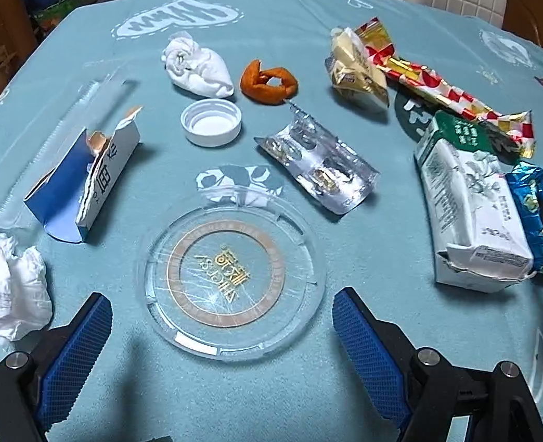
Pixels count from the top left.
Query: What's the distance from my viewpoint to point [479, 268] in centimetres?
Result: ~13 cm
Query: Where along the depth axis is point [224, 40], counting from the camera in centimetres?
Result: ~30 cm
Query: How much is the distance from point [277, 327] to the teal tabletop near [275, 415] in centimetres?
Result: ~4 cm
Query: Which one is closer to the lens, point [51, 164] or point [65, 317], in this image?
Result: point [65, 317]
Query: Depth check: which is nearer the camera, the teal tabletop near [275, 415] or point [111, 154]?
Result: the teal tabletop near [275, 415]
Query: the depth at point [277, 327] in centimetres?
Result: ~14 cm
